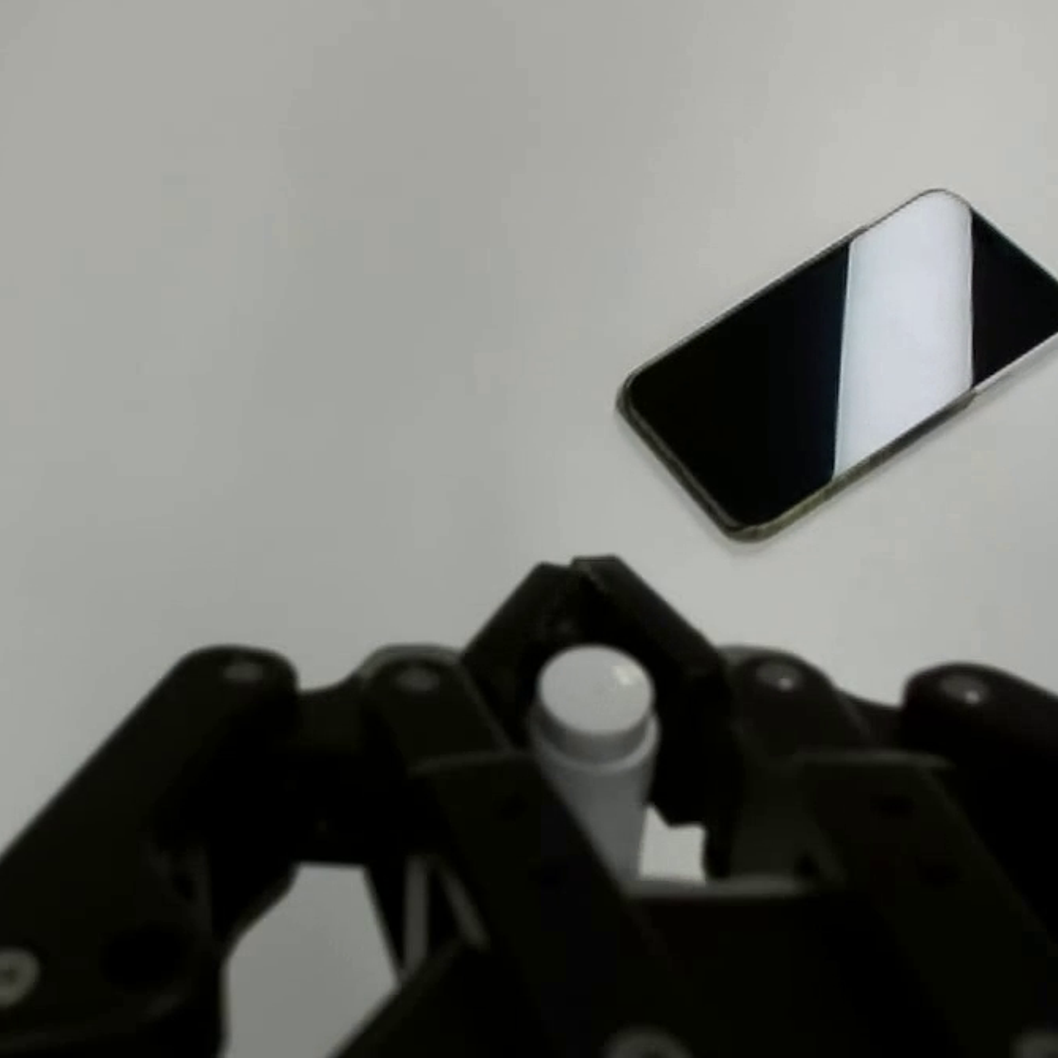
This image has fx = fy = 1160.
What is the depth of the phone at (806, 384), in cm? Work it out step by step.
Actual span ≈ 15.0 cm
Opposite edges: (673, 472), (1016, 247)
Span in the image = sqrt((1016 - 673)^2 + (472 - 247)^2) = 410 px
Depth = focal length * actual span / span in the image = 1160 * 15.0 / 410 = 42.4 cm
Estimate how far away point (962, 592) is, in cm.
37.2
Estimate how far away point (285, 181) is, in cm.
48.3
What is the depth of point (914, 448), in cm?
39.4
